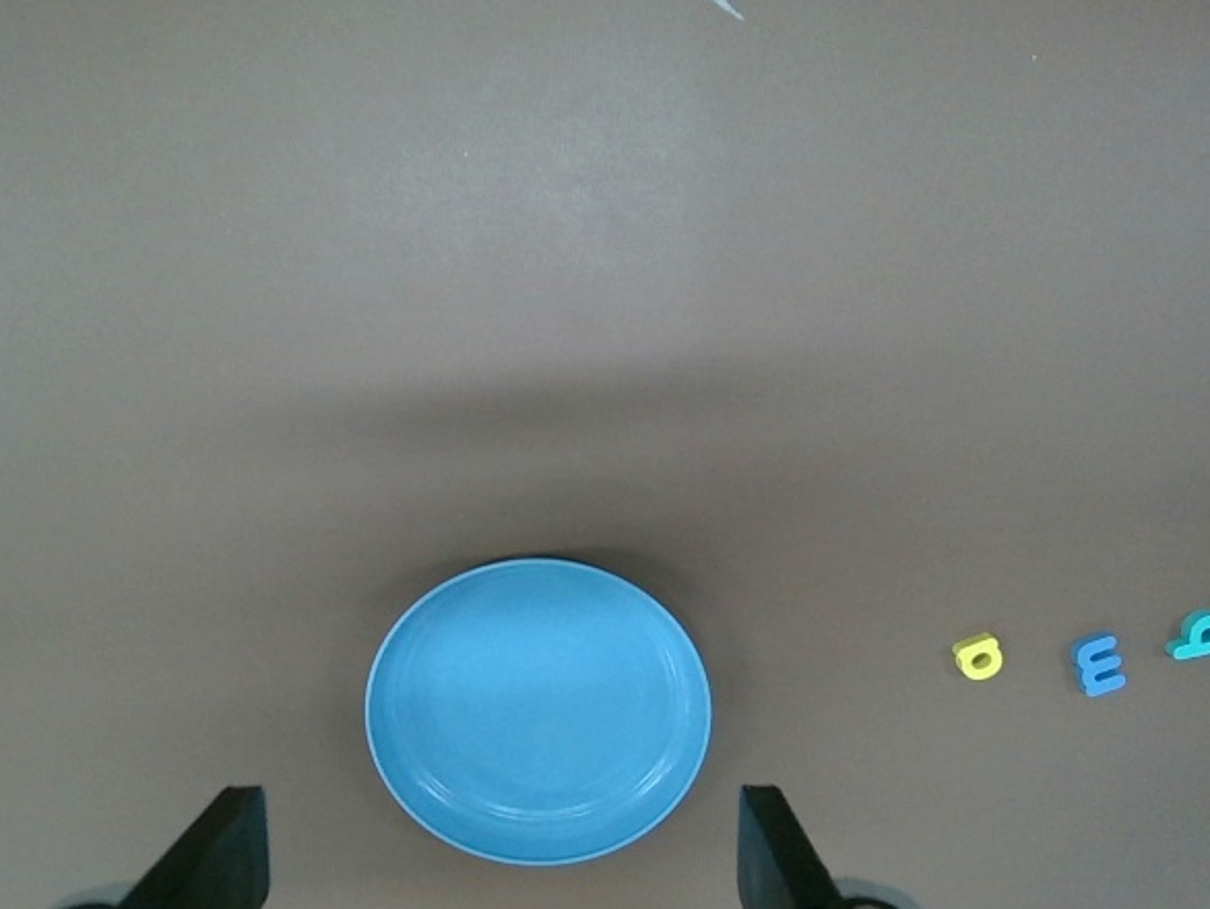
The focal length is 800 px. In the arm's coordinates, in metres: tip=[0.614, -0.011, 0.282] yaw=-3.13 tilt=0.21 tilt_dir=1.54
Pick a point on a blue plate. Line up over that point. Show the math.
Blue plate: pixel (537, 693)
Where the gripper would land: (540, 457)
Gap right in the image ≈ -0.006 m
Gap up in the image ≈ -0.141 m
Image right, in the arm's axes = (cos(yaw), sin(yaw)) = (cos(-3.13), sin(-3.13)) = (-1.000, -0.012)
Image up, in the arm's axes = (-sin(yaw), cos(yaw)) = (0.012, -1.000)
Move = gap right × image right + gap up × image up = -0.006 × (-1.000, -0.012) + (-0.141) × (0.012, -1.000) = (0.004, 0.141) m
New position = tip + move = (0.614, -0.011) + (0.004, 0.141) = (0.618, 0.130) m
Length of the move = √(0.004² + 0.141²) = 0.141 m
Lined up already (within 0.02 m)? 0.141 ≥ 0.02, so no
